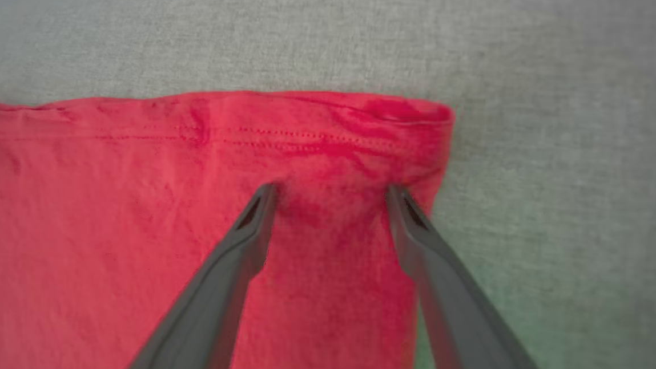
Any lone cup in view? No
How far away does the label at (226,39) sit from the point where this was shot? Not visible
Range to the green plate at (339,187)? No green plate in view
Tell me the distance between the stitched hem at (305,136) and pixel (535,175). 0.085 m
